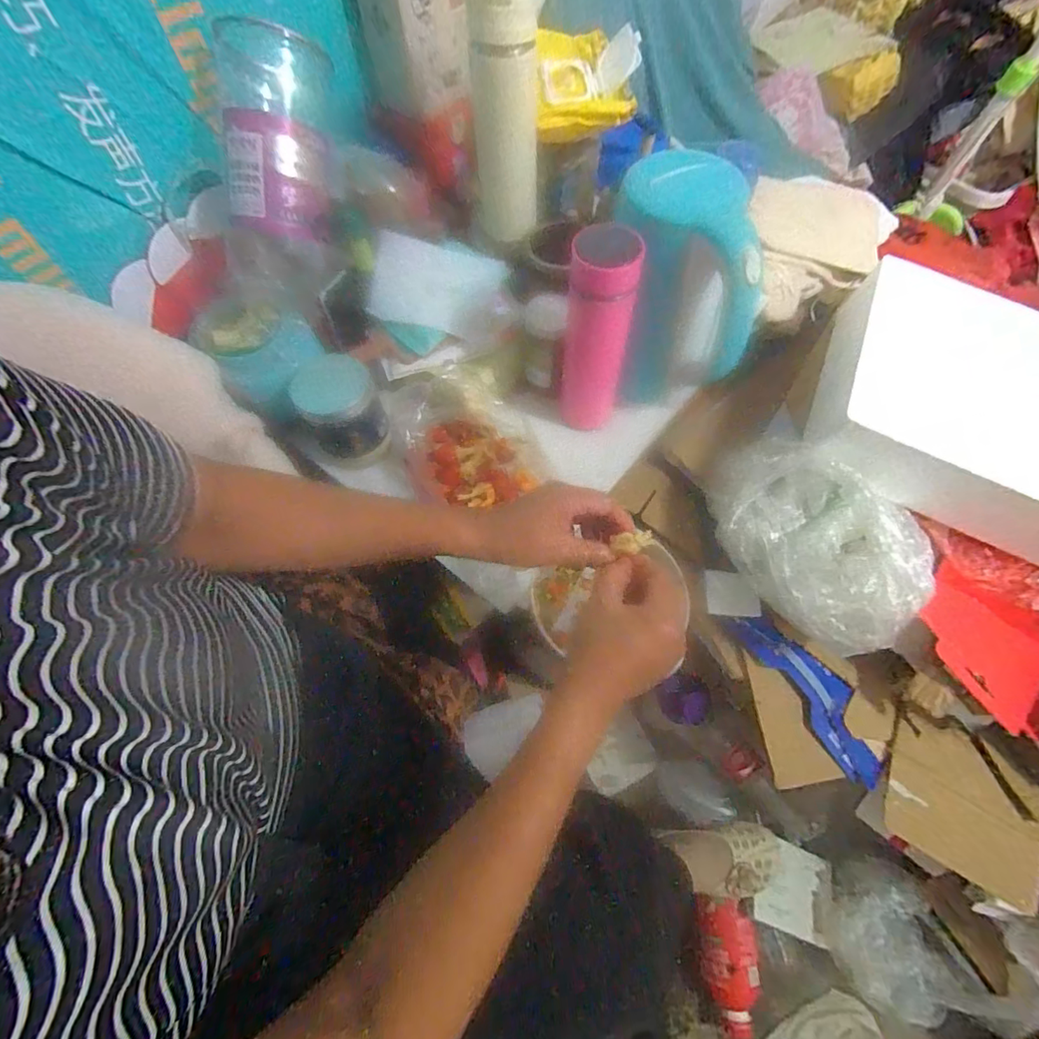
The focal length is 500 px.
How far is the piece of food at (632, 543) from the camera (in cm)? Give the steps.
Edge pixels: (610, 548), (653, 537)
True size ≈ 3.4 cm
Apparent size = √((653 − 610)² + (548 − 537)²) = 44 px
Distance = focal length × true size ÷ apparent size = 500 × 3.4 ÷ 44 = 38.6 cm
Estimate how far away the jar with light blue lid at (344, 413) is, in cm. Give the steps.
Edge pixels: (338, 352), (338, 460)
True size ≈ 12.4 cm
Apparent size = 460 − 352 = 108 px
Distance = focal length × true size ÷ apparent size = 500 × 12.4 ÷ 108 = 57.4 cm
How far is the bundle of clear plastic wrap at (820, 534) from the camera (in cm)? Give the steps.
Edge pixels: (716, 469), (916, 620)
True size ≈ 32.7 cm
Apparent size = √((916 − 716)² + (620 − 469)²) = 251 px
Distance = focal length × true size ÷ apparent size = 500 × 32.7 ÷ 251 = 65.1 cm
